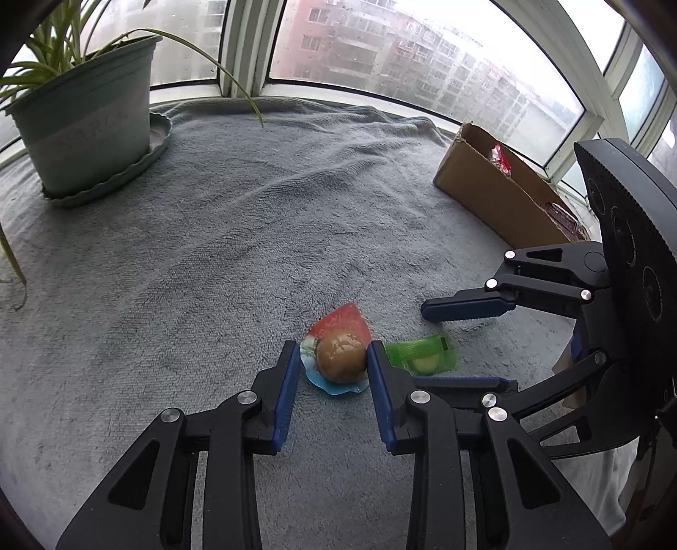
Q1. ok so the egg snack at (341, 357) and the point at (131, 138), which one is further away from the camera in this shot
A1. the point at (131, 138)

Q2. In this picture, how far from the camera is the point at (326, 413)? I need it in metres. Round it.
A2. 0.11 m

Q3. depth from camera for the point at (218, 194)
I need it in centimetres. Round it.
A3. 17 cm

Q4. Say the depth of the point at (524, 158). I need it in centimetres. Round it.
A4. 52 cm

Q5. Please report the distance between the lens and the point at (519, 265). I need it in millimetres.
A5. 134 mm

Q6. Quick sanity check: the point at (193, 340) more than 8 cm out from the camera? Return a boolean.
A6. true

